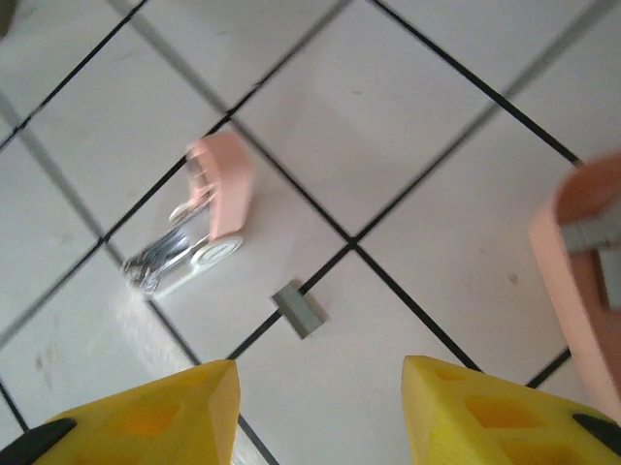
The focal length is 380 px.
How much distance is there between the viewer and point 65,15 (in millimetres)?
246

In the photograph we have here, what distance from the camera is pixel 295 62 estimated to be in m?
0.21

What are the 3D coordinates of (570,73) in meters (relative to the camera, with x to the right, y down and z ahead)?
(0.123, -0.078, 0.180)

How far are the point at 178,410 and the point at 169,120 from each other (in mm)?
190

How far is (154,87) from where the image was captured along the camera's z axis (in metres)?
0.23

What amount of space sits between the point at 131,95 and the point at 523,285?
23.6 centimetres

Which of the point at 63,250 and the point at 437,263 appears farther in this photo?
the point at 63,250

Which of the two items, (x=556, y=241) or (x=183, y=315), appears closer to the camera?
(x=556, y=241)

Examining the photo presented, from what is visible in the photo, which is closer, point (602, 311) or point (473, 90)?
point (602, 311)

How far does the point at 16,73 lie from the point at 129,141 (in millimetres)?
103

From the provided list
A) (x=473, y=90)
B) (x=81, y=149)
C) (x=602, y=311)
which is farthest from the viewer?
(x=81, y=149)

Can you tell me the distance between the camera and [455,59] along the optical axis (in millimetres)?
192

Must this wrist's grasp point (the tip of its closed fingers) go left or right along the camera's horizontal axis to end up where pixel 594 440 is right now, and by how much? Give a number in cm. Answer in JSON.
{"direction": "right", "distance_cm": 3.9}

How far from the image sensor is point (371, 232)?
188mm

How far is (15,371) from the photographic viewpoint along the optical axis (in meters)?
0.22

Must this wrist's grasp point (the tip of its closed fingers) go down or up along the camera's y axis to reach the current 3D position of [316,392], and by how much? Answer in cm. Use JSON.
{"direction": "down", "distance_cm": 4.0}

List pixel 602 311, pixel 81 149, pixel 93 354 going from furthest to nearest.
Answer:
pixel 81 149
pixel 93 354
pixel 602 311

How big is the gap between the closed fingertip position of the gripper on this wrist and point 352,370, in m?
0.09

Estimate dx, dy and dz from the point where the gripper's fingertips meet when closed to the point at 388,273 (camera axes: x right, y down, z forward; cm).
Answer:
(3.5, -1.7, 9.1)

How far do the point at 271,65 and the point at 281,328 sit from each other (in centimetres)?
14.3

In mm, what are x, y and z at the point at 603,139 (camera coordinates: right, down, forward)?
(134, -44, 173)

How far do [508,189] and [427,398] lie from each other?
13.8 cm

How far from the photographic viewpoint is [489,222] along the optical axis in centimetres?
17.8

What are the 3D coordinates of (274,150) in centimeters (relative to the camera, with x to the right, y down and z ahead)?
(-1.9, -4.6, 20.4)

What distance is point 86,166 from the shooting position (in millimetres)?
227

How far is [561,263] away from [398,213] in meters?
0.07

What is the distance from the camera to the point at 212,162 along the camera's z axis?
0.13 m
